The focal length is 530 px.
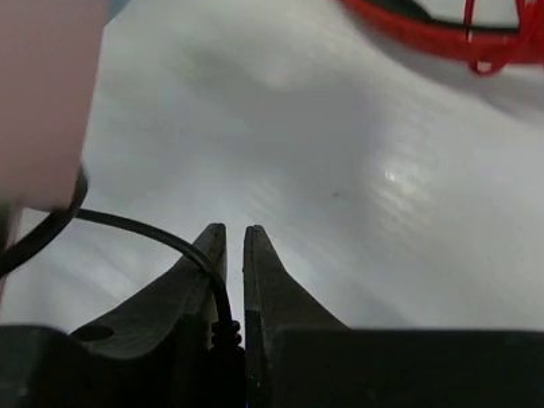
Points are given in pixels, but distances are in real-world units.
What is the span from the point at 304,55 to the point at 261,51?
2.1 centimetres

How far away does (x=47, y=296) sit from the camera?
26.2cm

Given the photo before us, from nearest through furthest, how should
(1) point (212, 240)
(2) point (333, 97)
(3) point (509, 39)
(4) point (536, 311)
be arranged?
(1) point (212, 240) < (3) point (509, 39) < (4) point (536, 311) < (2) point (333, 97)

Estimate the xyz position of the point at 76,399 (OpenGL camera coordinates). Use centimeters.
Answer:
(-1.3, -1.3, -3.5)

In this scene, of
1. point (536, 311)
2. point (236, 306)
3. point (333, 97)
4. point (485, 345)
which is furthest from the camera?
point (333, 97)

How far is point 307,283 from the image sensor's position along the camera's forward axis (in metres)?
0.224

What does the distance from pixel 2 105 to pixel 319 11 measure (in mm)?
177

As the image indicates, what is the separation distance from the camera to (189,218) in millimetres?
243

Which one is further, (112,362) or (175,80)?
(175,80)

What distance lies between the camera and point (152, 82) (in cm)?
25.7

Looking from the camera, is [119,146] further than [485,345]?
Yes

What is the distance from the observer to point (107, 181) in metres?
0.259

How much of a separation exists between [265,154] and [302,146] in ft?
0.055

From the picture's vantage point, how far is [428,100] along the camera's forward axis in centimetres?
21.6

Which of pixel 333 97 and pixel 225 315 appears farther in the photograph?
pixel 333 97

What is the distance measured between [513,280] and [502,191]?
33 millimetres

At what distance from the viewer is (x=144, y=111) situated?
0.842ft

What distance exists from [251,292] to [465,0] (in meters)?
0.177

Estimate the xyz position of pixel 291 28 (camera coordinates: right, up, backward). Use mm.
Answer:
(9, 80, -237)

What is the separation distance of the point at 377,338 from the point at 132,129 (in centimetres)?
24.0

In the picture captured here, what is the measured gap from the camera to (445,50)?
18.5 cm

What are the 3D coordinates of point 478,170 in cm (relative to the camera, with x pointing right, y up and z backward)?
(8.0, 1.3, -20.7)

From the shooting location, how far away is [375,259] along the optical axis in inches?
8.51
